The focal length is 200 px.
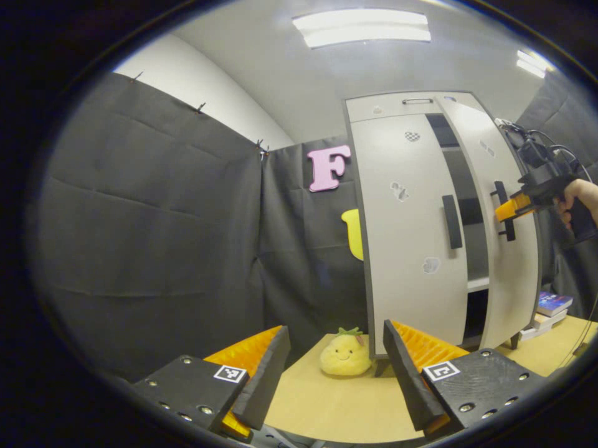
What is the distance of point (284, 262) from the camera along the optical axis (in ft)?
4.035

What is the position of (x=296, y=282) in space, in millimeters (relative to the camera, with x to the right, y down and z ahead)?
(-26, 408, 1190)

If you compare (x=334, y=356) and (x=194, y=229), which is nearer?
(x=334, y=356)

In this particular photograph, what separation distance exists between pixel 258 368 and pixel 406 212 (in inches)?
21.02

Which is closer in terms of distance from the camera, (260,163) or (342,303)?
(342,303)

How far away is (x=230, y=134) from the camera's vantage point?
3.870 ft

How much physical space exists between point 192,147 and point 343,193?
36.37 inches

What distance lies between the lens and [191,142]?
2.863 feet

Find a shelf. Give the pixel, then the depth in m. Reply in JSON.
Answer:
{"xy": [477, 284], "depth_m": 0.399}

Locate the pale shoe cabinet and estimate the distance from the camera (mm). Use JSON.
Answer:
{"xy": [391, 109], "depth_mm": 557}

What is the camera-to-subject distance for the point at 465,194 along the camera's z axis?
62.4cm

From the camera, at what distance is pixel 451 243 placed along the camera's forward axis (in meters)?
0.384

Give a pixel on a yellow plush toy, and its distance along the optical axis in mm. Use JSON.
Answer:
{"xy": [343, 354], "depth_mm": 550}

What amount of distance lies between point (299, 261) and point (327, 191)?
515 mm

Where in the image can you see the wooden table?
(335, 407)

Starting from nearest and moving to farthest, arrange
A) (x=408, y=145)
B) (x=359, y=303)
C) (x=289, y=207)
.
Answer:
(x=408, y=145), (x=359, y=303), (x=289, y=207)

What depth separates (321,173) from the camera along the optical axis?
1.238 meters

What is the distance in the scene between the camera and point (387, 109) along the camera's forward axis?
565 mm

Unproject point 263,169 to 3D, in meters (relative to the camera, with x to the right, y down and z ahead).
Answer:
(-0.272, -0.456, 1.423)

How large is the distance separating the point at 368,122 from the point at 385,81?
196.1 centimetres

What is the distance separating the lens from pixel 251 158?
4.488 feet
